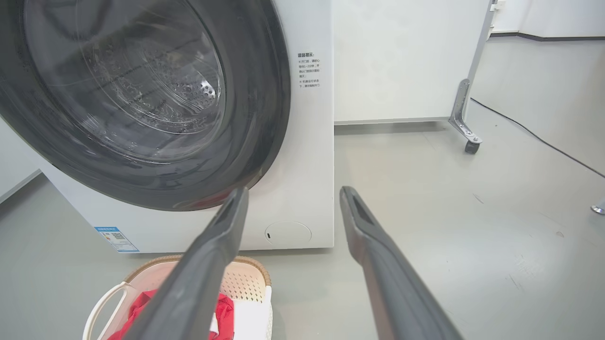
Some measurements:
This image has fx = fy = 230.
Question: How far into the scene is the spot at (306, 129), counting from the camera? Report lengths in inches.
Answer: It's roughly 15.4 inches from the lens.

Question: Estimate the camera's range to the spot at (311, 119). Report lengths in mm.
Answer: Somewhere near 380 millimetres.

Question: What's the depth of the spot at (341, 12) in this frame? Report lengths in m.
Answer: About 0.795 metres from the camera.

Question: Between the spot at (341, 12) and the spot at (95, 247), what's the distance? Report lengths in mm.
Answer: ~1129 millimetres

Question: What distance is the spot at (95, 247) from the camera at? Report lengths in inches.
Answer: Approximately 28.1 inches.

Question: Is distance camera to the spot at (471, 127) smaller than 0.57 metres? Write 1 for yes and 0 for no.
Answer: 0

